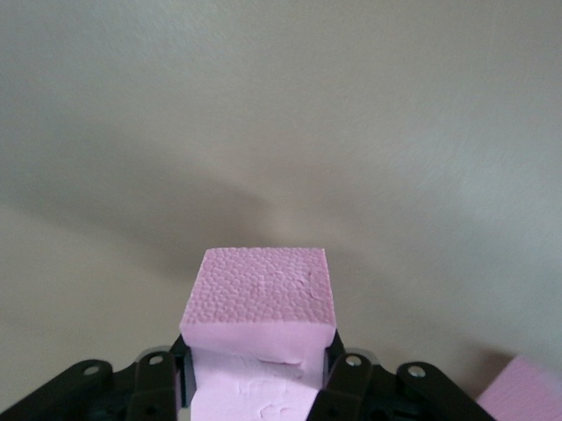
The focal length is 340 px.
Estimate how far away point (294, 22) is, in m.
0.200
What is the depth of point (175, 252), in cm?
24.4
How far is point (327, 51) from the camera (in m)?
0.204
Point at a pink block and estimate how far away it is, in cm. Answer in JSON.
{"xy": [258, 324], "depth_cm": 12.7}
